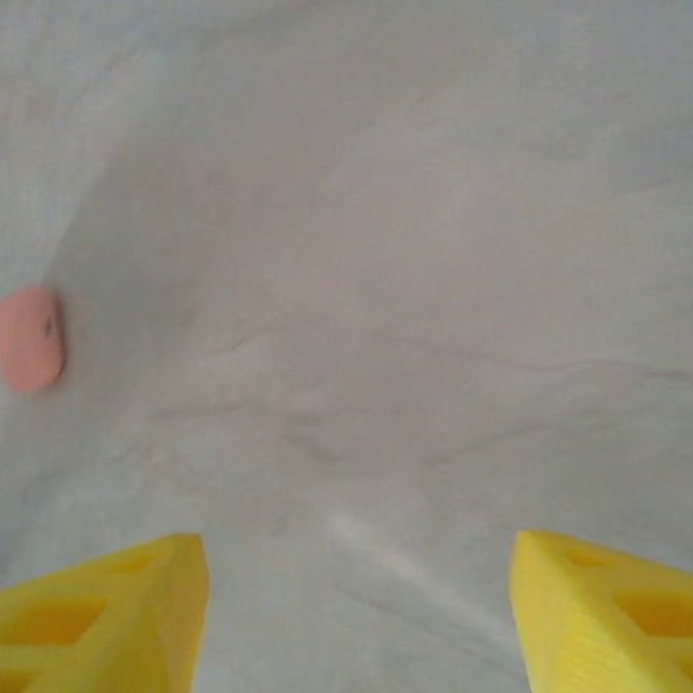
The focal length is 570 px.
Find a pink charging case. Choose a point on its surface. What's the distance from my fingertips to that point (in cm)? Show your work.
Where the fingertips would meet: at (357, 562), depth: about 9.3 cm
Pink charging case: at (31, 340), depth: about 32.1 cm
Ahead = object depth - fingertip depth = 32.1 - 9.3 = 22.8 cm
Right of the fingertips: about -18.2 cm
Down from the fingertips: about -4.0 cm
Straight-line distance = sqrt(ahead^2 + right^2 + down^2) = sqrt(22.8^2 + (-18.2)^2 + (-4.0)^2) = 29.4 cm
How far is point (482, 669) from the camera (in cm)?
18.9
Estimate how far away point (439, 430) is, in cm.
20.2
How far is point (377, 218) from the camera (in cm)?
22.0
